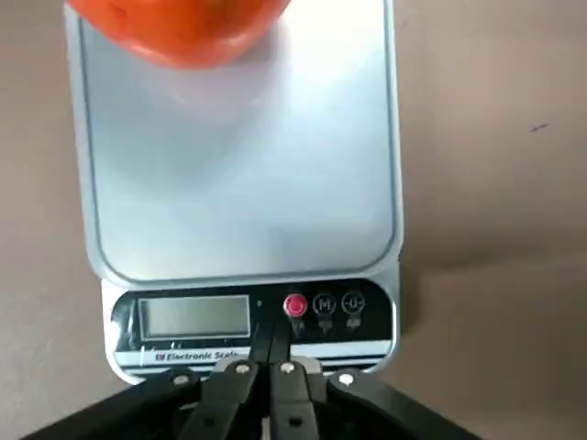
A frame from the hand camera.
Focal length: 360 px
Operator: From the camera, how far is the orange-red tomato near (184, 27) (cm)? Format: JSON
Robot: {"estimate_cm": 10.8}
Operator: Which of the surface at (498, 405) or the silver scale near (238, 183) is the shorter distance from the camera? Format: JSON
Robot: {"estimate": "silver scale near (238, 183)"}
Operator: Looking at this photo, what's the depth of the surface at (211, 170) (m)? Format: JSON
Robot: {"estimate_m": 0.163}
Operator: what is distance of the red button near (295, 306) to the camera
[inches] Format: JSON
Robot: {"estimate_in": 7.2}
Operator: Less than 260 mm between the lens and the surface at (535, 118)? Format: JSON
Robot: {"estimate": true}
